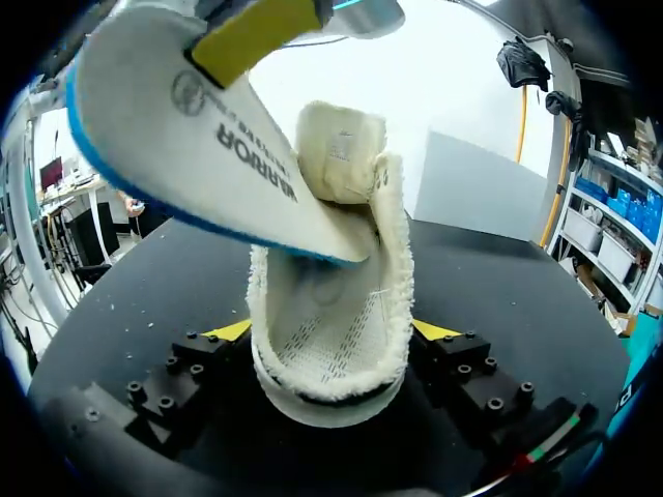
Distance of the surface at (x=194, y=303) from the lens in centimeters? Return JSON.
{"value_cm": 13.1}
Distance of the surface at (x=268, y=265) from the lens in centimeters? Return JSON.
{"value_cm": 9.2}
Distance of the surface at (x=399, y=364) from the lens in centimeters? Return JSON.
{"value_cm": 6.3}
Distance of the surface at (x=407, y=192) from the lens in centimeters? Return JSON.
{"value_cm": 35.3}
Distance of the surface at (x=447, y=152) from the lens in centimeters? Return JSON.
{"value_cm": 26.5}
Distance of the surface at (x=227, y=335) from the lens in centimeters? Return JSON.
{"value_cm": 8.3}
